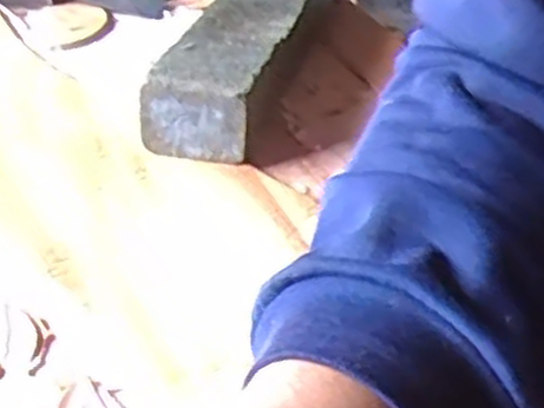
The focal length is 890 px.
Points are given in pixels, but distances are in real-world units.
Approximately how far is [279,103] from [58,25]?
18.7 centimetres

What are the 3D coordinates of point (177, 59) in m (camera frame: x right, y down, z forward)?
(-0.048, -0.073, 0.446)

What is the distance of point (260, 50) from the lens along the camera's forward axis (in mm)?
468

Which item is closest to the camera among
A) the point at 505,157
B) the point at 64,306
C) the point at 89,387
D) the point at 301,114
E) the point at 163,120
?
the point at 505,157

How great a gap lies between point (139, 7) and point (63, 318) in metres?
0.348

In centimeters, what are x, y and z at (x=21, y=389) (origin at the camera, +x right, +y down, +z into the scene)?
(-8.6, 6.4, 30.6)

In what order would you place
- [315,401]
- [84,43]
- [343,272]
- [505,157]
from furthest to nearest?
[84,43] → [505,157] → [343,272] → [315,401]

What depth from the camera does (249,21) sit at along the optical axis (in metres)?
0.497

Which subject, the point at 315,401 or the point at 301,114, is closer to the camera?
the point at 315,401

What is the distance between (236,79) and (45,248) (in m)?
0.128

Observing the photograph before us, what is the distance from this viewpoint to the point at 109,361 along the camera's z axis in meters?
0.318

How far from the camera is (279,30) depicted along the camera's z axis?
49.0cm

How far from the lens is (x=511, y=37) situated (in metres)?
0.278

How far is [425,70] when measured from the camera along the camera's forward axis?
0.988ft

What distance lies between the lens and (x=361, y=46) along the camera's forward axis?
0.600 m

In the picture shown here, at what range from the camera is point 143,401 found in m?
0.304

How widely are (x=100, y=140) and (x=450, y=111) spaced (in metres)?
0.225

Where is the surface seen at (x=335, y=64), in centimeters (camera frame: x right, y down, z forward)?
(4.0, -8.9, 56.5)

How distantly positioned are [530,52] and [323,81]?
260 millimetres

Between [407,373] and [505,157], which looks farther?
[505,157]

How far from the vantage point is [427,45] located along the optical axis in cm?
31.0

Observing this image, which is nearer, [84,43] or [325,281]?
[325,281]

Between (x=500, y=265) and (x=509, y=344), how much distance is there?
23 millimetres
